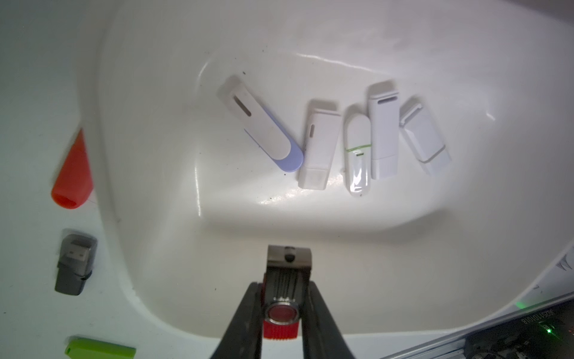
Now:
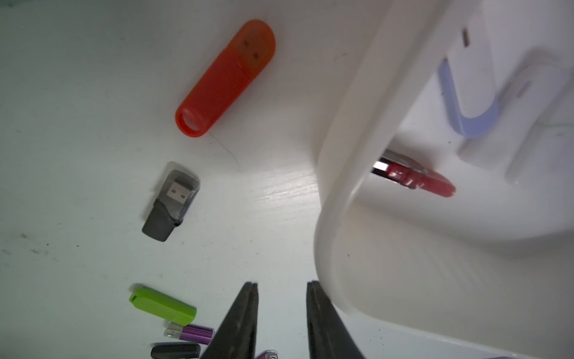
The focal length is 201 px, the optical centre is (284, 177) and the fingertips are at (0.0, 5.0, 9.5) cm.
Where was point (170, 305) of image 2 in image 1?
[106, 351]
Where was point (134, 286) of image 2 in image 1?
[69, 339]
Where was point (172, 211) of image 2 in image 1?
[76, 269]
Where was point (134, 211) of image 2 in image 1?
[49, 272]
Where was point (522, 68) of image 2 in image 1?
[309, 115]
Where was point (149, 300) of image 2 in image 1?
[84, 350]
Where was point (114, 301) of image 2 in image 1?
[50, 354]
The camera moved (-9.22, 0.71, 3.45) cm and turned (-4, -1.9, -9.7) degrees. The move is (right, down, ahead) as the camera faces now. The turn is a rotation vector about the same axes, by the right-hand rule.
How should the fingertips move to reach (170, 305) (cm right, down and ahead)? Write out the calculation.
In image 1: (106, 351)
Lens distortion: small
With the camera's turn undone = (106, 351) rotated by (4, 1.9, 9.7) degrees = (103, 295)
Shift in x = 103 - 170 = -67 px
Pixels from centre = 103 - 284 = -181 px
Depth = (focal length * move right - pixels from centre * move ahead) / shift = (201 * (-9.22) - (-181) * 3.45) / (-67) = (-1853.22 - (-624.45)) / (-67) = -1228.77 / (-67) = 18.3 cm
Right of the camera ≈ -10.4 cm
Down from the camera ≈ 10.9 cm
Offset = (right, down, depth) - fingertips = (-10.4, 10.9, 18.3) - (0.0, 5.0, 9.5) = (-10.4, 5.9, 8.8) cm
Between the fingers? no
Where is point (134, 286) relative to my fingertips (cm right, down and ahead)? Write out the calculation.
In image 1: (69, 339)
Lens distortion: small
With the camera's turn undone = (69, 339) rotated by (4, 1.9, 9.7) degrees = (71, 278)
Shift in x = 71 - 134 = -63 px
Pixels from centre = 71 - 284 = -213 px
Depth = (focal length * move right - pixels from centre * move ahead) / shift = (201 * (-9.22) - (-213) * 3.45) / (-63) = (-1853.22 - (-734.85)) / (-63) = -1118.37 / (-63) = 17.8 cm
Right of the camera ≈ -13.3 cm
Down from the camera ≈ 9.1 cm
Offset = (right, down, depth) - fingertips = (-13.3, 9.1, 17.8) - (0.0, 5.0, 9.5) = (-13.3, 4.1, 8.3) cm
Between the fingers? no
